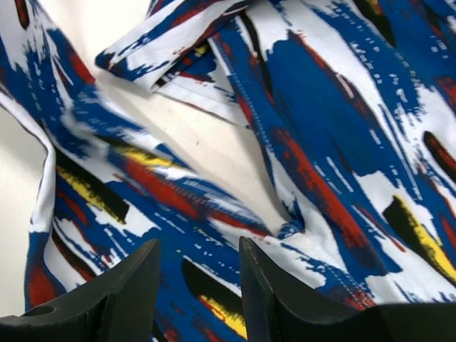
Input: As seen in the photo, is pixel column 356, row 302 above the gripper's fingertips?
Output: No.
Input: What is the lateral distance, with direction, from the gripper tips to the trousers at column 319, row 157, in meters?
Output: Right 0.097 m.
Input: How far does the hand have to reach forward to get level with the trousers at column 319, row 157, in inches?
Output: 5.1 in.
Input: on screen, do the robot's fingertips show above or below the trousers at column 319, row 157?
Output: Below.
